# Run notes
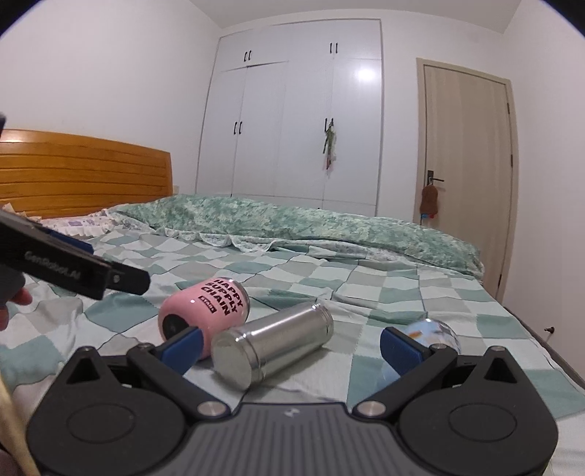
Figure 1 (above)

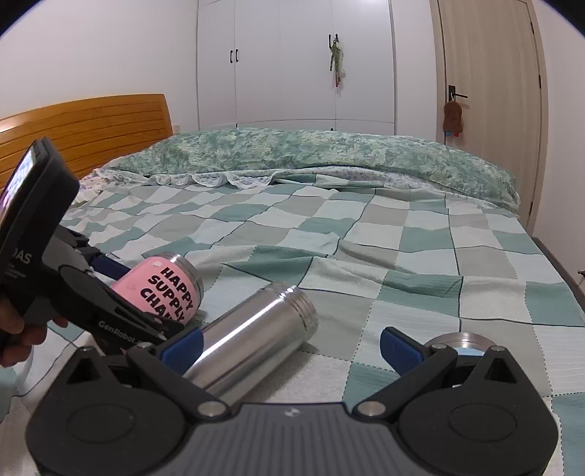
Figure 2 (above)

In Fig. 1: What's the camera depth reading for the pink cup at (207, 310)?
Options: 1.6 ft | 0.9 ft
0.9 ft
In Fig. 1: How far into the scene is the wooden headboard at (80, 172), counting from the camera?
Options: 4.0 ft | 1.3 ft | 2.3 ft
4.0 ft
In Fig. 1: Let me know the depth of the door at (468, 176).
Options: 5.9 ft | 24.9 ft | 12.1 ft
5.9 ft
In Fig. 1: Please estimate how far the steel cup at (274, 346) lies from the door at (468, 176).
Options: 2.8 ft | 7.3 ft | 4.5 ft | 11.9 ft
7.3 ft
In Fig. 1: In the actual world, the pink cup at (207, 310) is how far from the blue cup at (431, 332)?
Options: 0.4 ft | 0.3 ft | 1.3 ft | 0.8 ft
0.8 ft
